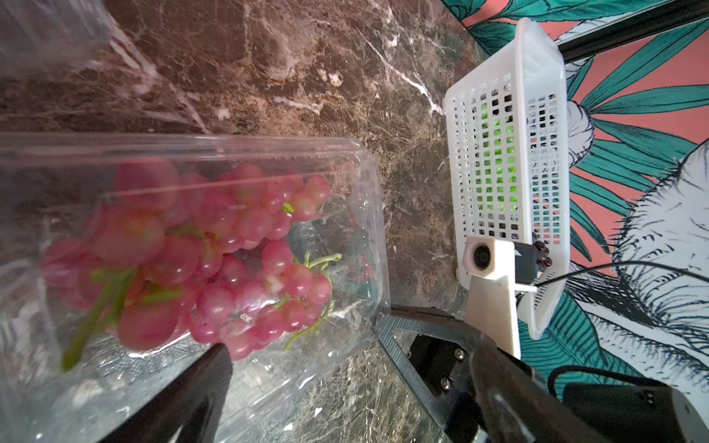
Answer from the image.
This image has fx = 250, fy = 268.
**Question:** How much up-down offset separates the container seen at 57,171 from the TCP's approach line in the tool frame?
**Answer:** 5.2cm up

**Question:** Advance the TCP 14cm along its approach direction: would it remain short of the white basket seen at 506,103?
**Answer:** Yes

**Question:** Which direction and how far sideways to align the fingertips with the container seen at 57,171?
**Answer:** 13.8cm to the left

**Question:** Robot, is the stem seen at 336,257 under 8cm from your finger tips?
**Answer:** No

